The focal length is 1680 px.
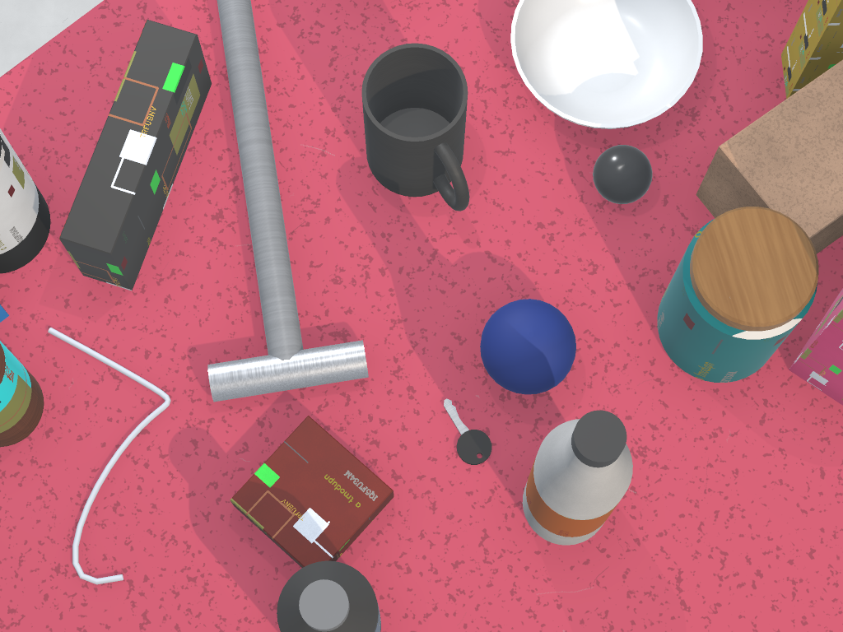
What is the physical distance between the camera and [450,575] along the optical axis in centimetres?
115.8

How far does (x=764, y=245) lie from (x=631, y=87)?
23.0cm

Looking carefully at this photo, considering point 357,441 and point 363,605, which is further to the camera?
point 357,441

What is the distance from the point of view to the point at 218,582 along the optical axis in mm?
1156

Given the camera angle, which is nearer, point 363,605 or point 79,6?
point 363,605

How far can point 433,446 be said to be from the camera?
3.878ft

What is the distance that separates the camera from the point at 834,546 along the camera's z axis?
1.164 m

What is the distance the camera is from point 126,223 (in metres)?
1.142

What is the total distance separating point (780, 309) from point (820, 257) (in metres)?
0.178

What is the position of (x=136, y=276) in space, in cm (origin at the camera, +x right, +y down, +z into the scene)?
(-20.6, -2.9, 121.0)

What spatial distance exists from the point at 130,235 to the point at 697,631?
0.476m

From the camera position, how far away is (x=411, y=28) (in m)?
1.268

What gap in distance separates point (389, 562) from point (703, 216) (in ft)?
1.118

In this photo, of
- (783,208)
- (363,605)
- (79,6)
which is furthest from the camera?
(79,6)

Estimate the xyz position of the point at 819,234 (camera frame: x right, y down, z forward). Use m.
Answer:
(0.269, -0.055, 1.133)

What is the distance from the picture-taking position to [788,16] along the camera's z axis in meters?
1.272

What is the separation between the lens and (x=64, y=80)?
4.122ft
